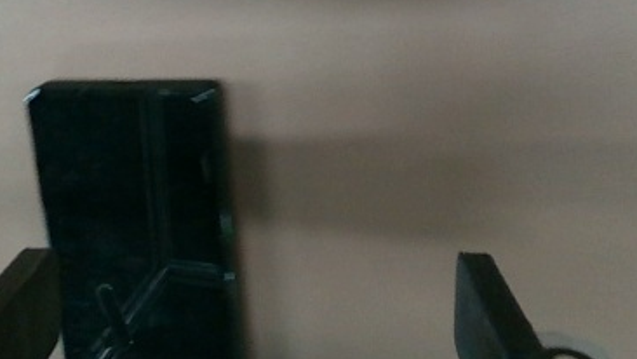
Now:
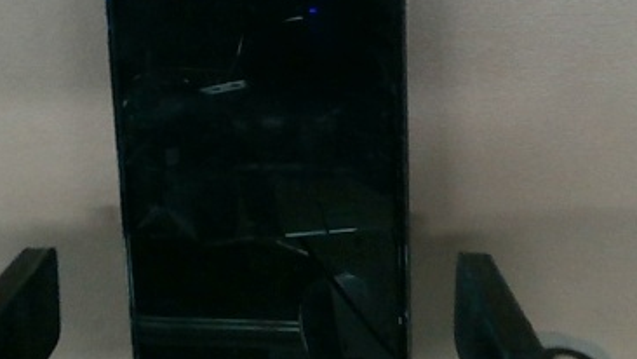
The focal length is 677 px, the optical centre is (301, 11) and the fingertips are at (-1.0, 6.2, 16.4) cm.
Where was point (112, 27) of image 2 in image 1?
[32, 126]
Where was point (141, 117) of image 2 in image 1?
[54, 184]
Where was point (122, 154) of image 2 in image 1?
[45, 207]
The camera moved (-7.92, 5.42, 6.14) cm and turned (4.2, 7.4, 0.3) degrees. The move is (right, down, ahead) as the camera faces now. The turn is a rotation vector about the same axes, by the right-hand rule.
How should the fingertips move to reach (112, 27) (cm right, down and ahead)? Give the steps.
Same point in image 1: (32, 126)
Lens distortion: small
Without the rotation = (32, 126) rotated by (-4.2, -7.4, -0.3) degrees = (-80, 189)
Parallax in x = -80 - 112 = -192 px
Pixels from centre = -80 - 301 = -381 px
Depth = (focal length * move right - pixels from centre * move ahead) / parallax = (677 * (-7.92) - (-381) * 6.14) / (-192) = (-5361.84 - (-2339.34)) / (-192) = -3022.5 / (-192) = 15.7 cm
Right of the camera = (x - centre x) * depth / focal length = (112 - 301) * 15.7 / 677 = -4.4 cm
Down from the camera = (y - centre y) * depth / focal length = (27 - 11) * 15.7 / 677 = 0.4 cm
Offset = (right, down, depth) - fingertips = (-4.4, 0.4, 15.7) - (-1.0, 6.2, 16.4) = (-3.4, -5.8, -0.7) cm
Would closing now pinch that exact spot? no
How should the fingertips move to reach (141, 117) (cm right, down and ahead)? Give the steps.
Same point in image 1: (54, 184)
Lens distortion: small
Without the rotation = (54, 184) rotated by (-4.2, -7.4, -0.3) degrees = (-57, 252)
Parallax in x = -57 - 141 = -198 px
Pixels from centre = -57 - 301 = -358 px
Depth = (focal length * move right - pixels from centre * move ahead) / parallax = (677 * (-7.92) - (-358) * 6.14) / (-198) = (-5361.84 - (-2198.12)) / (-198) = -3163.72 / (-198) = 16.0 cm
Right of the camera = (x - centre x) * depth / focal length = (141 - 301) * 16.0 / 677 = -3.8 cm
Down from the camera = (y - centre y) * depth / focal length = (117 - 11) * 16.0 / 677 = 2.5 cm
Offset = (right, down, depth) - fingertips = (-3.8, 2.5, 16.0) - (-1.0, 6.2, 16.4) = (-2.8, -3.7, -0.4) cm
Would closing now pinch that exact spot? no
